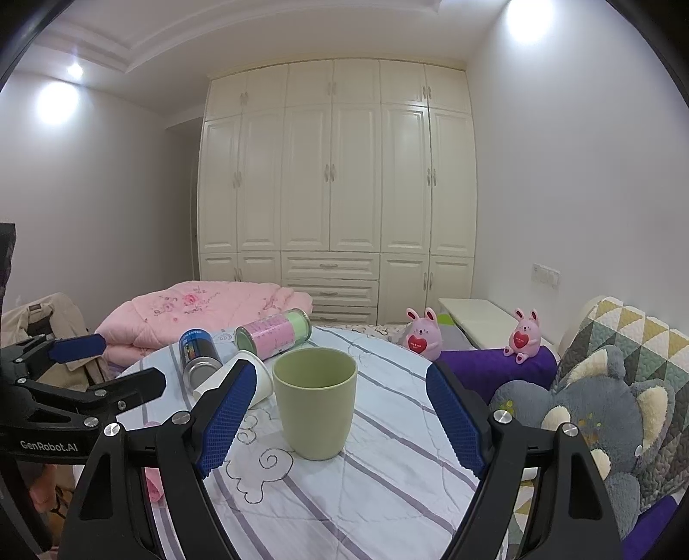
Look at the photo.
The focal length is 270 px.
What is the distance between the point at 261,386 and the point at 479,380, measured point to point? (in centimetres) Looks like 62.1 cm.
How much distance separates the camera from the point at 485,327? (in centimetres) The depth is 120.6 cm.
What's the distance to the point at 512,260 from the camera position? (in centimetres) About 136.3 cm from the camera.
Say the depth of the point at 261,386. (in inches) 12.0 in or so.
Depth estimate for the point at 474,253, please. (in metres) Maybe 1.957 m.
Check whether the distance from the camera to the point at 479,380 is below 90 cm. yes
